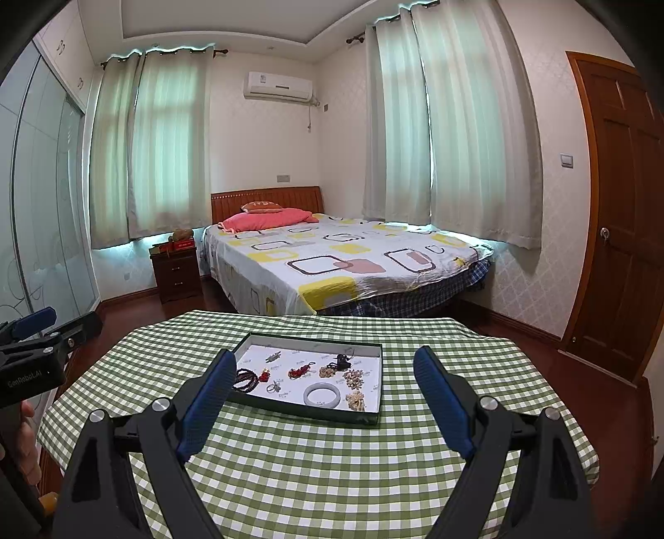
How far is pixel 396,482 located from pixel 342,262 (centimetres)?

approx. 89.5 centimetres

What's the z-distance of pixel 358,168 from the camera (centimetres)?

approx. 248.2 centimetres

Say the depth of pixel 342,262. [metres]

approx. 1.082 metres

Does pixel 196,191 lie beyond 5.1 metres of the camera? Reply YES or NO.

NO

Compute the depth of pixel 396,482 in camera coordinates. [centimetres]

approx. 27.0 centimetres

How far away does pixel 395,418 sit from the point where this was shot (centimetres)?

approx. 39.3 centimetres

